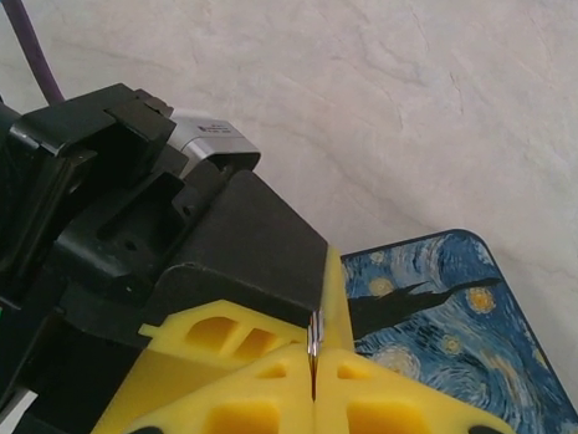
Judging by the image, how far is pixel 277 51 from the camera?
1.468 feet

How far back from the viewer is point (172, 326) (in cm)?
10.2

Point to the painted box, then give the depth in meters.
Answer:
(461, 326), 0.225 meters

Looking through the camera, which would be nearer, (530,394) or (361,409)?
(361,409)

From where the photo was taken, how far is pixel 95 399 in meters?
0.131

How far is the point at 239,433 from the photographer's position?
0.075 metres

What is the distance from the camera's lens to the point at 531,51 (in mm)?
437

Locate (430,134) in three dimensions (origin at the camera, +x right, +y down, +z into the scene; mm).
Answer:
(114, -66, 387)

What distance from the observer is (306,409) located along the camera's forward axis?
0.227 ft

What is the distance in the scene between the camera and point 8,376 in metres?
0.108

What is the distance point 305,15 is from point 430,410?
1.532 ft

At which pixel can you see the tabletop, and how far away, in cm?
(449, 77), 42.1 cm

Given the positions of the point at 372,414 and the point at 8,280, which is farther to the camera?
the point at 8,280

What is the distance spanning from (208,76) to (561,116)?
0.304m

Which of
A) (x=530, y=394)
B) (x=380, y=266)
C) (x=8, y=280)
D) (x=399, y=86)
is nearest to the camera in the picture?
(x=8, y=280)

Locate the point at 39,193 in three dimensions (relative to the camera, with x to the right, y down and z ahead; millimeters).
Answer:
(-46, -4, 92)

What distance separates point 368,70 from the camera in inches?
16.91

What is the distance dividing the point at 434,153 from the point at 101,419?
313 millimetres

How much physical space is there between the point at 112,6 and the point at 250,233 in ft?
1.537

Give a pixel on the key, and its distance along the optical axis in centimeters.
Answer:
(313,338), 10.6 centimeters
